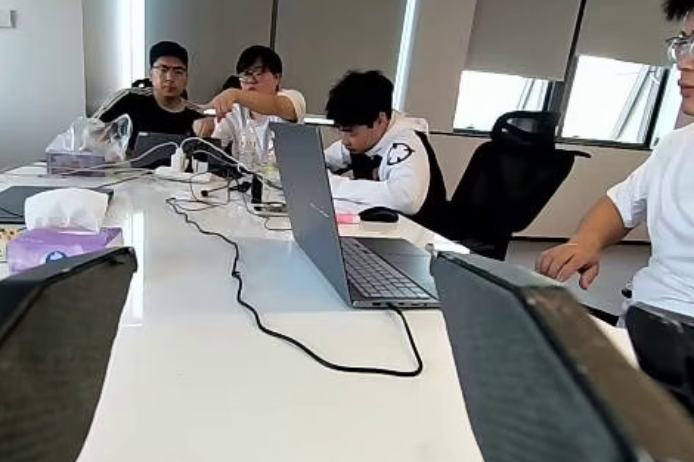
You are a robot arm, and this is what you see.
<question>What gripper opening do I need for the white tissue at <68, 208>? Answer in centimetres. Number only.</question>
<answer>5.5</answer>
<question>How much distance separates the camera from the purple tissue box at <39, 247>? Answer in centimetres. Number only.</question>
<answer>54.6</answer>
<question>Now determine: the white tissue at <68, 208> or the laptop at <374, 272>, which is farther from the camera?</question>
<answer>laptop</answer>
